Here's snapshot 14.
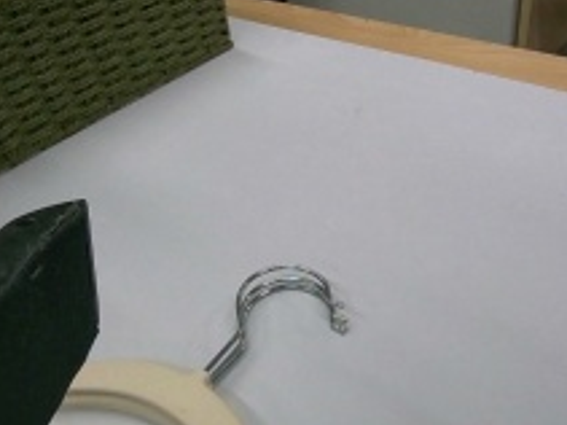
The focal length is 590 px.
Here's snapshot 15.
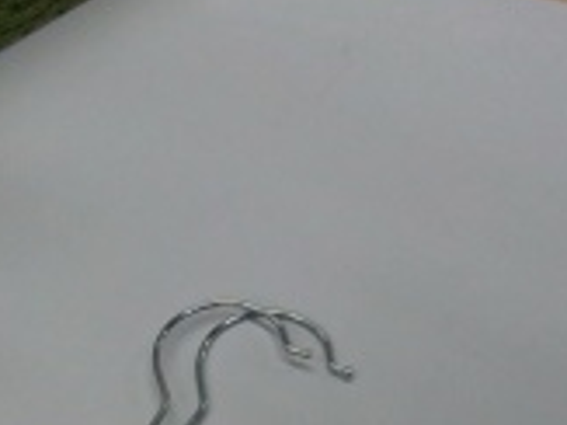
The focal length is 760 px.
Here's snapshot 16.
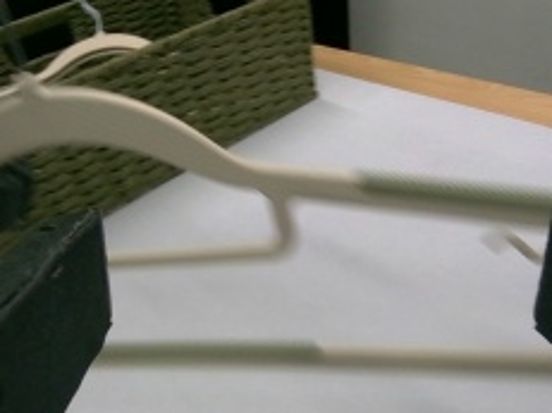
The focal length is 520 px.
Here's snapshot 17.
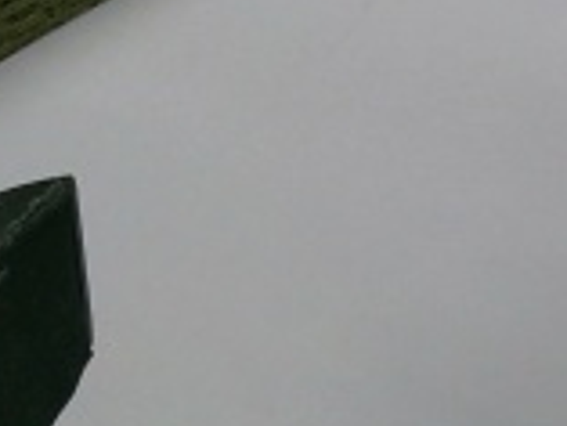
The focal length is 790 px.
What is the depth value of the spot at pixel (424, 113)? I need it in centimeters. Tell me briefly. 36.2 cm, roughly.
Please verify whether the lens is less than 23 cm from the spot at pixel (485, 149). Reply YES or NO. NO
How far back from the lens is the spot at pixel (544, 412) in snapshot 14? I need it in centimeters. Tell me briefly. Roughly 24.0 cm from the viewpoint.
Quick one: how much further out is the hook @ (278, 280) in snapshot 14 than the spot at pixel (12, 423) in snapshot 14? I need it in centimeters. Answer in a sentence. Depth difference is 24.5 cm.
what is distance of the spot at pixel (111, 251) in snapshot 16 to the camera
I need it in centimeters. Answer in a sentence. The spot at pixel (111, 251) in snapshot 16 sits about 40.4 cm away.
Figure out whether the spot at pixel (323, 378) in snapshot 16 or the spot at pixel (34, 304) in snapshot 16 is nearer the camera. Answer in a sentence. I'd say the spot at pixel (34, 304) in snapshot 16.
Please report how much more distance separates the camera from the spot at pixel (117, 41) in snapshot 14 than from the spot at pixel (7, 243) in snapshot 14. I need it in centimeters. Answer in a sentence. The spot at pixel (117, 41) in snapshot 14 is farther by 38.4 cm.
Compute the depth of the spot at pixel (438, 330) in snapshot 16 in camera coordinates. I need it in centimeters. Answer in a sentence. It's about 29.7 cm away.
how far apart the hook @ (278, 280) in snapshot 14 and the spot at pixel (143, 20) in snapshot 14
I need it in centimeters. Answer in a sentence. The distance is about 27.6 cm.
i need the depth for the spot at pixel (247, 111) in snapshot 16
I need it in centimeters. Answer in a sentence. The camera is 50.3 cm from the spot at pixel (247, 111) in snapshot 16.
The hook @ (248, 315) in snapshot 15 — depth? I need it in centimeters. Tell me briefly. Depth: 27.5 cm.
